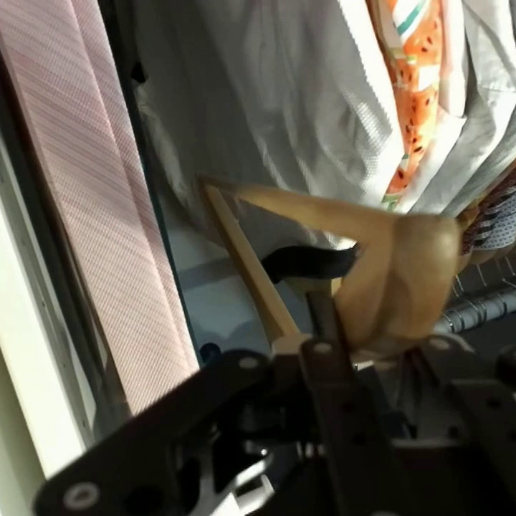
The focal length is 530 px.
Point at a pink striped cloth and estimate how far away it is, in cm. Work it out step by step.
Location: (49, 31)
Edge pixels: (57, 207), (143, 176)
Apparent span = √((143 - 57)² + (207 - 176)²) = 91 px
Real span ≈ 4.1 cm
Depth = focal length × real span / apparent span = 530 × 4.1 / 91 = 23.9 cm
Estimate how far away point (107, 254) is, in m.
0.24
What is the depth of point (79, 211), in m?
0.24
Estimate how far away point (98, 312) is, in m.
0.24
